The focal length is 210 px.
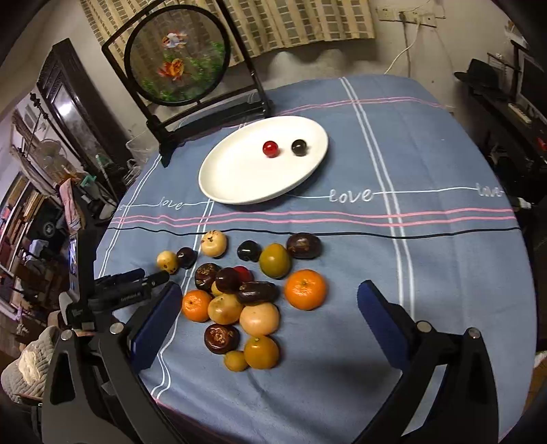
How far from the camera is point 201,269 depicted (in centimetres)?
28.8

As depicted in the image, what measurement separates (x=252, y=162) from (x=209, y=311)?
0.961 ft

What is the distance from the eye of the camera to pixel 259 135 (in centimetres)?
44.7

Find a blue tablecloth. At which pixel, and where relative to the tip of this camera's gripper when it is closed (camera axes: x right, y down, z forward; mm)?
(427, 273), offset (178, 21, 58)

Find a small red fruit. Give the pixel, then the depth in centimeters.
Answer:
[269,149], 38.1 centimeters

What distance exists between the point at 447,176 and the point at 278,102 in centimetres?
47.8

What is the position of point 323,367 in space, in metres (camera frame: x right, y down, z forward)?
(0.056, 0.153, 0.179)

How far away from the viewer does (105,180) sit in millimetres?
1416

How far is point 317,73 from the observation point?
892 mm

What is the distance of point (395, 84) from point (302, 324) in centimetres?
62.2

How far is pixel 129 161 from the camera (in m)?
1.277

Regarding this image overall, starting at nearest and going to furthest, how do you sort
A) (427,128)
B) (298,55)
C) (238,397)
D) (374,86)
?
(238,397) < (427,128) < (374,86) < (298,55)

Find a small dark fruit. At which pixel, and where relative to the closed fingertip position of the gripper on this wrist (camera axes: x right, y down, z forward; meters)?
[300, 147], offset (0.051, -0.173, 0.229)

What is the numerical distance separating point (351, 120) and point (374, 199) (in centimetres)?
21.0

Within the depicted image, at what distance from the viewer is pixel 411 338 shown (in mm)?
58

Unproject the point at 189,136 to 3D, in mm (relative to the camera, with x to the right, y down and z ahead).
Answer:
(-250, -265, 572)

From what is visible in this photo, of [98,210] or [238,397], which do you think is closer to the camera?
[238,397]

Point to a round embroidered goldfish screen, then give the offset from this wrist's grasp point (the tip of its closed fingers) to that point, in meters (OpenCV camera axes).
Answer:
(176, 55), offset (-0.236, -0.453, 0.226)

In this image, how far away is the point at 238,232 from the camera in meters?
0.326

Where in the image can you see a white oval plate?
(239,178)

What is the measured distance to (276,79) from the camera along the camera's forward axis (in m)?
0.957

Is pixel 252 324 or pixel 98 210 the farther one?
pixel 98 210

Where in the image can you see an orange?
(305, 289)
